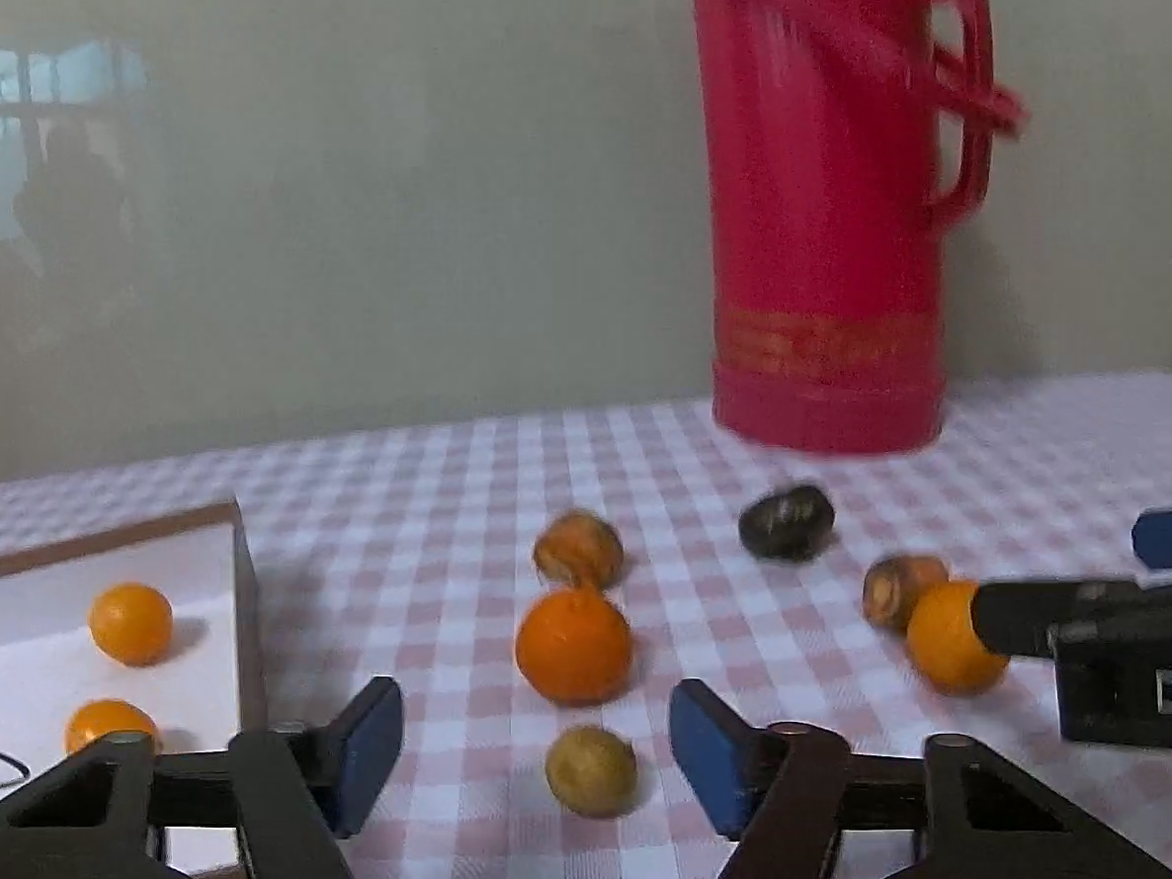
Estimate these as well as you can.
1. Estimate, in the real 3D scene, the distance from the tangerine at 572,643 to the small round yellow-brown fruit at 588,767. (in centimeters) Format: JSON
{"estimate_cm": 5.0}
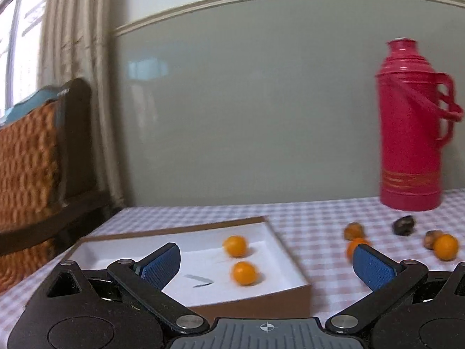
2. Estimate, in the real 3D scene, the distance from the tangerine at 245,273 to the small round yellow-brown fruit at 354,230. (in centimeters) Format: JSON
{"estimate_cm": 19.0}
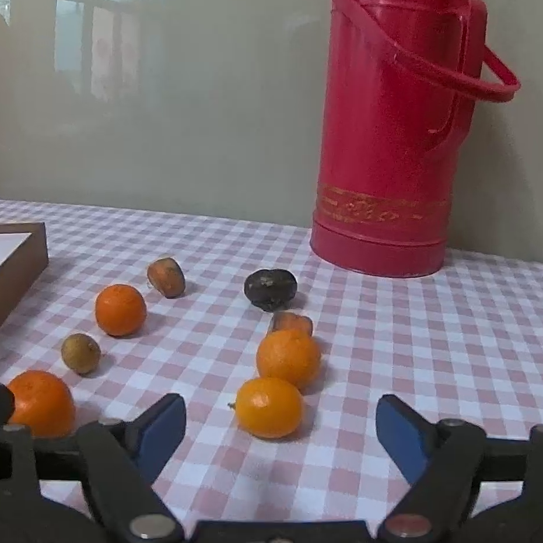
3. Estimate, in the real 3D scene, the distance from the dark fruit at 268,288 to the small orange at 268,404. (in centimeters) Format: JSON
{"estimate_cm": 13.7}
